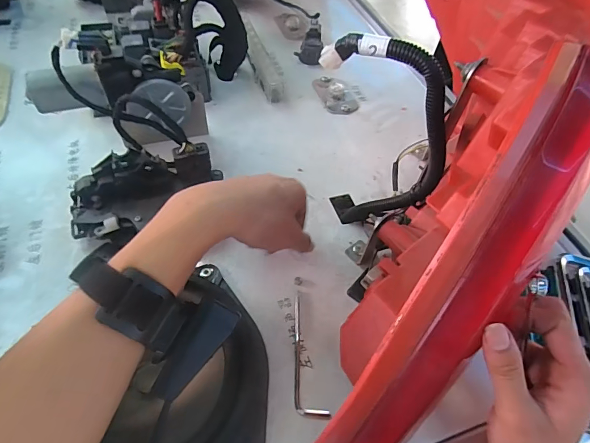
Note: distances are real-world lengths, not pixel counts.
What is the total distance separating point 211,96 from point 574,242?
0.484m

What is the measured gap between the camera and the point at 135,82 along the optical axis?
382mm

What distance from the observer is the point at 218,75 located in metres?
0.569

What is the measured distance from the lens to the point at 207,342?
0.262 m

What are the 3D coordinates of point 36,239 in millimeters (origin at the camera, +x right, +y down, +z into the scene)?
(-252, 18, 378)

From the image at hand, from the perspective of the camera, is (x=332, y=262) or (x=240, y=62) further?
(x=240, y=62)

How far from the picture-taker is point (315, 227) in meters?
0.412

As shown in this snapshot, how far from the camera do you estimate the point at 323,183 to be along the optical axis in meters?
0.453

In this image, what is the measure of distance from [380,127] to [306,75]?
6.06 inches

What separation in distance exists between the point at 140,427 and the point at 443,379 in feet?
0.703

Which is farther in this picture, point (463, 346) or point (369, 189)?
point (369, 189)

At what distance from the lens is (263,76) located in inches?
21.13

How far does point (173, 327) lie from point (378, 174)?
306 mm

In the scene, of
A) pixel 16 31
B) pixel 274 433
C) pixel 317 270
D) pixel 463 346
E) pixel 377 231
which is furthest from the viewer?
pixel 16 31

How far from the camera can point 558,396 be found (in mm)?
240

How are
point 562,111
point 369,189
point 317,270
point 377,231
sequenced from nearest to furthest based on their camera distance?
point 562,111, point 377,231, point 317,270, point 369,189

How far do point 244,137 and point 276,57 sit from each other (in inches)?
7.43

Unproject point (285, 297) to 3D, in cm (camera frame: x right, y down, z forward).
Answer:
(-0.9, 7.1, 36.0)

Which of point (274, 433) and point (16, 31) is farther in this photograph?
point (16, 31)

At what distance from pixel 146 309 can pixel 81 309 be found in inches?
1.41

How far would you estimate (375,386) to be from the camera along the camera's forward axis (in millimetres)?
246

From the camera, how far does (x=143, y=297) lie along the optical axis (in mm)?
237

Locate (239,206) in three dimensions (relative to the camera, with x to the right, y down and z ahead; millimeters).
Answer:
(-39, -11, 269)
